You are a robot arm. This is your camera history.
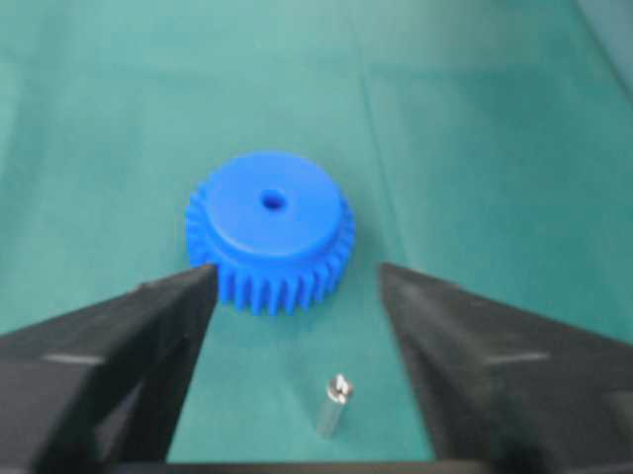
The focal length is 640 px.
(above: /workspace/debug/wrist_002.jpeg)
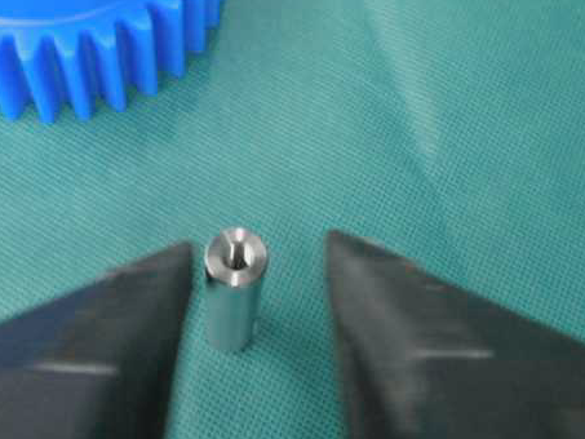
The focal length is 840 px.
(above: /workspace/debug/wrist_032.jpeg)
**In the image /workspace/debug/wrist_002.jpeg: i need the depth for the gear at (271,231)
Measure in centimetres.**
31.1

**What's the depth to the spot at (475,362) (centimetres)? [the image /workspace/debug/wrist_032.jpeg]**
9.8

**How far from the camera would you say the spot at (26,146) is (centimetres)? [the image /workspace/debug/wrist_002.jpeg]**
37.1

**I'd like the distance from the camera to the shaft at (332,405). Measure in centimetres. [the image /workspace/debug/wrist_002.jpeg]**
26.4

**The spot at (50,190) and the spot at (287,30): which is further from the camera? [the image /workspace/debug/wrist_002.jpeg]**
spot at (287,30)

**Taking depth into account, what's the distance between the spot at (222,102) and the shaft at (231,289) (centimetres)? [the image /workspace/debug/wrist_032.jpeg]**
7.2

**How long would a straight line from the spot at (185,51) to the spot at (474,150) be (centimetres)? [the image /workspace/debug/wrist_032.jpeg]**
7.6

